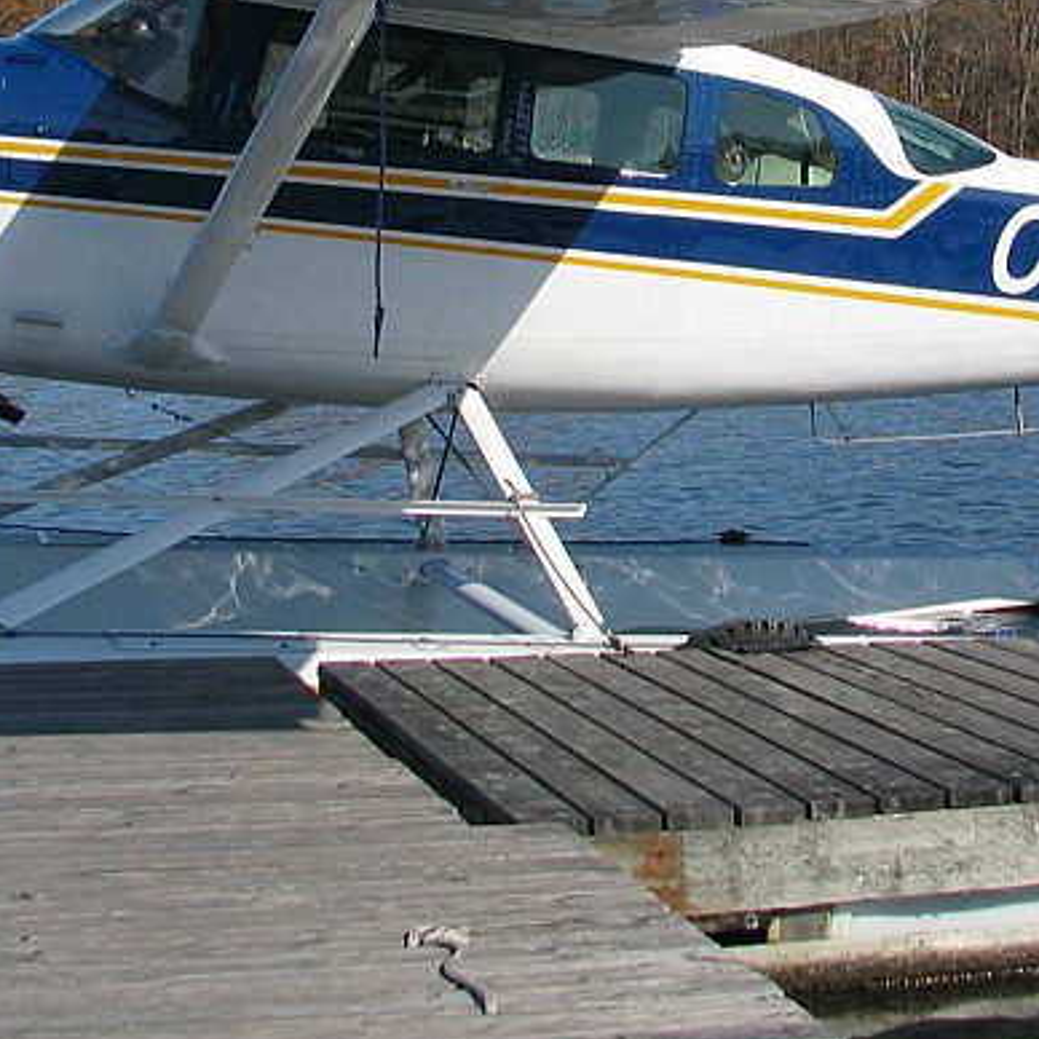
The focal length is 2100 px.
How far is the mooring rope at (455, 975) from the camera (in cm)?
397.3
